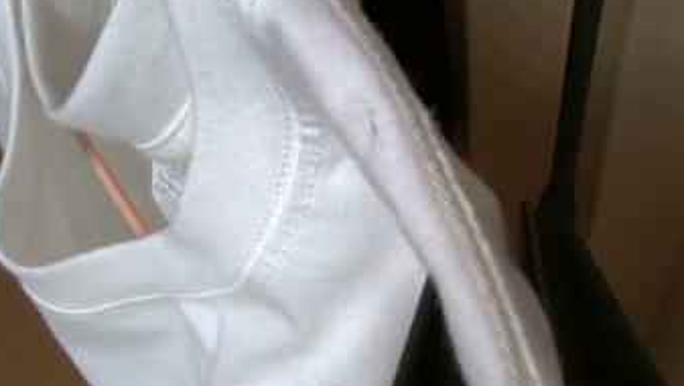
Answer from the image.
Which of the two, the spot at (638,90) or the spot at (25,364), is further from the camera? In this photo, of the spot at (638,90) and the spot at (25,364), the more distant one is the spot at (25,364).
For the log: distance between the spot at (618,145) and the spot at (575,116)? Use centimetres. The actual distance between the spot at (618,145) and the spot at (575,116) is close to 33.8 cm.
Depth check: which is nearer the camera, the spot at (27,324) or the spot at (597,191)? The nearer to the camera, of the spot at (27,324) and the spot at (597,191), is the spot at (597,191).
Of the spot at (618,145) and the spot at (575,116), which is a longer way from the camera? From the camera's viewpoint, the farther of the spot at (618,145) and the spot at (575,116) is the spot at (618,145).
I'm wondering how far the spot at (597,191) is from the spot at (638,90). Use centimetres. distance from the spot at (638,90) to the spot at (597,191) is roughly 16.3 cm
Report the depth value at the spot at (652,157). Use centimetres. The camera is separated from the spot at (652,157) by 75.6 cm.
Distance, the spot at (27,324) to the spot at (652,157)? Use centimetres. The actual distance between the spot at (27,324) and the spot at (652,157) is close to 138.5 cm.
